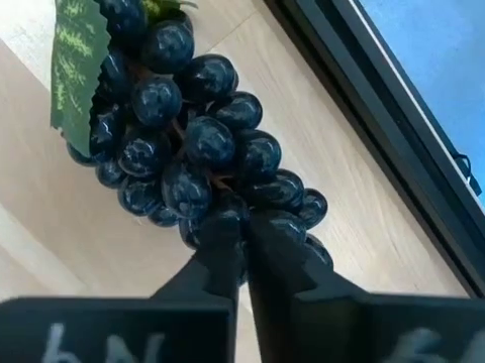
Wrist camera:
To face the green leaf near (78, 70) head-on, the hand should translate 5 centimeters left and 5 centimeters up.
